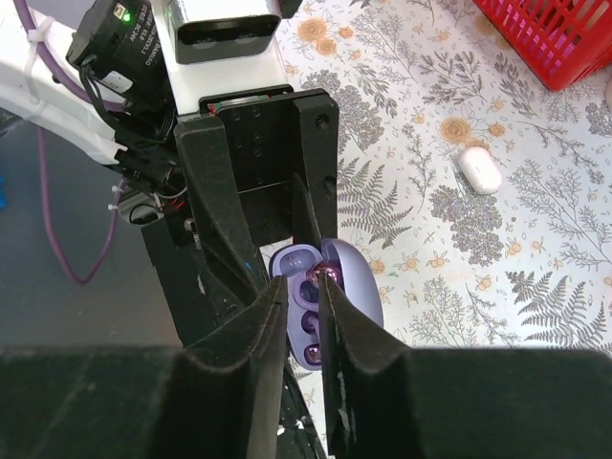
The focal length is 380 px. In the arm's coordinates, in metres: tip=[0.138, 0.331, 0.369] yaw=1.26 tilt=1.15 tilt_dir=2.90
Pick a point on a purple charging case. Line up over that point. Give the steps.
Purple charging case: pixel (292, 260)
Spot straight below the gripper: (316, 293)
Error right in the image: about -0.012 m
Error up in the image: about 0.016 m
Image right, in the arm's axes = (cos(yaw), sin(yaw)) = (cos(1.26), sin(1.26)) = (0.306, 0.952)
Image up, in the arm's axes = (-sin(yaw), cos(yaw)) = (-0.952, 0.306)
Move = error right * image right + error up * image up = -0.012 * (0.306, 0.952) + 0.016 * (-0.952, 0.306) = (-0.019, -0.007) m
New position = tip + move = (0.138, 0.331) + (-0.019, -0.007) = (0.119, 0.324) m
Distance to move = sqrt((-0.019)^2 + (-0.007)^2) = 0.02025 m
Lined up already (within 0.02 m)? 0.02025 >= 0.02, so no
